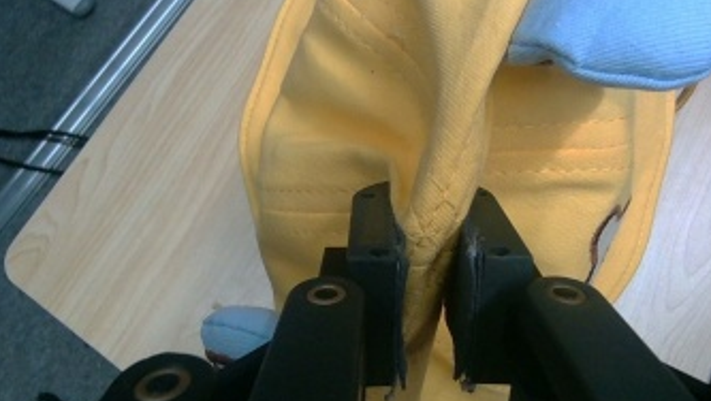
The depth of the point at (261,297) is 364 mm.
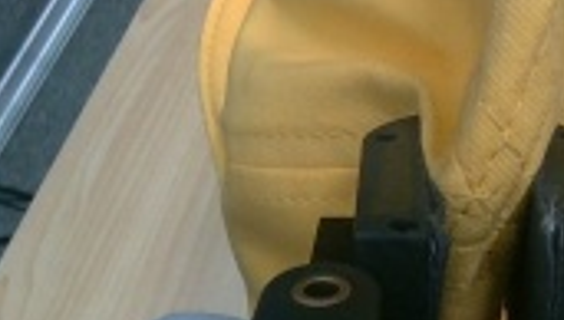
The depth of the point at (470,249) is 90 mm.
